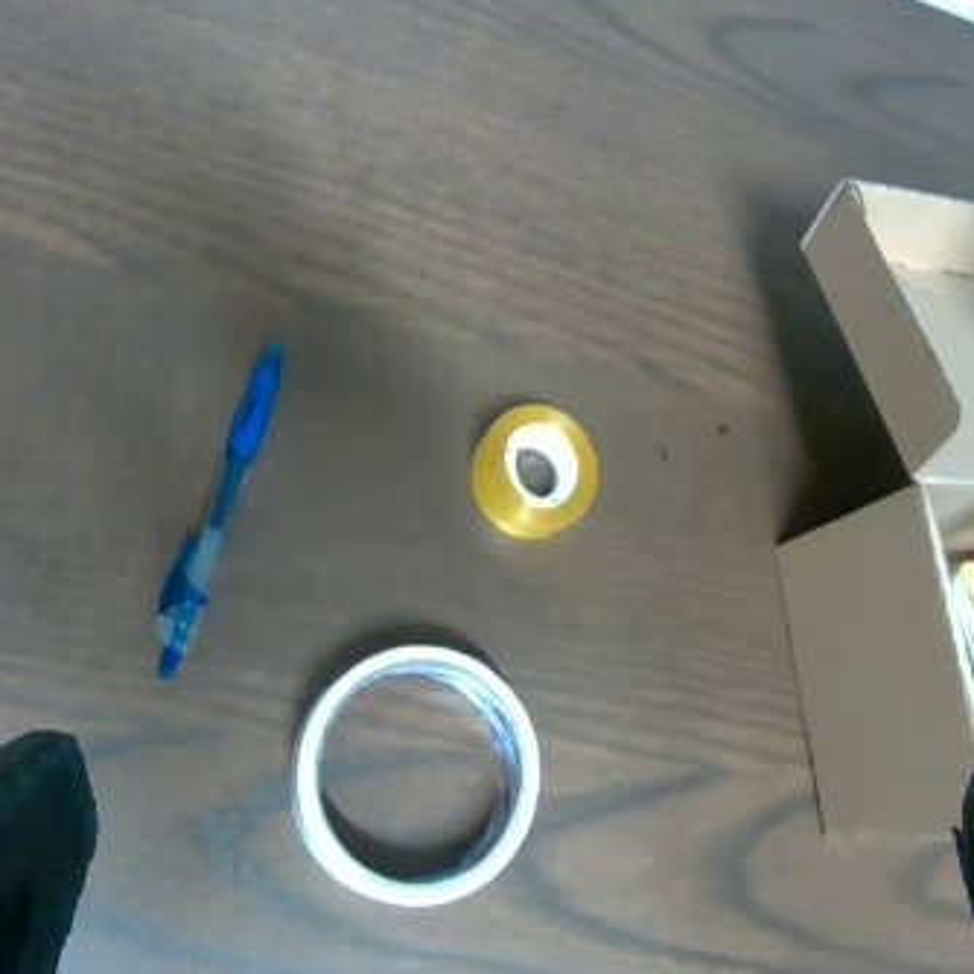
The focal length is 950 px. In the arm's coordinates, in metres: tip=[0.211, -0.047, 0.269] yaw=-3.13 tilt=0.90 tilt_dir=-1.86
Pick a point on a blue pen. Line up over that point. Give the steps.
Blue pen: at (185, 584)
Going straight down, the gripper lands at: (229, 821)
Offset right in the image: about -0.027 m
Offset up in the image: about 0.082 m
Image right, in the arm's axes = (cos(yaw), sin(yaw)) = (cos(-3.13), sin(-3.13)) = (-1.000, -0.012)
Image up, in the arm's axes = (-sin(yaw), cos(yaw)) = (0.012, -1.000)
Move = offset right * image right + offset up * image up = -0.027 * (-1.000, -0.012) + 0.082 * (0.012, -1.000) = (0.028, -0.082) m
Target = tip + move = (0.211, -0.047) + (0.028, -0.082) = (0.239, -0.129) m
Distance to move = sqrt(0.028^2 + (-0.082)^2) = 0.087 m
Already lined up (within 0.02 m)? 0.087 >= 0.02, so no
